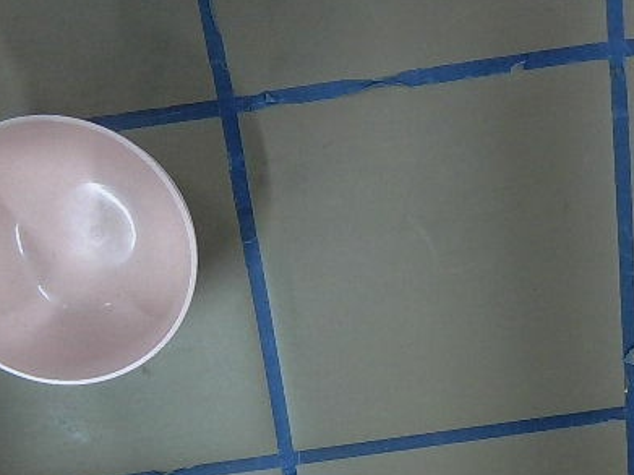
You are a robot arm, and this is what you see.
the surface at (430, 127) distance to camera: 457 millimeters
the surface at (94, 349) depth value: 458 millimeters
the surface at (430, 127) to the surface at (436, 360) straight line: 152 millimeters
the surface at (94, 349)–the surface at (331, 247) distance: 157 millimeters
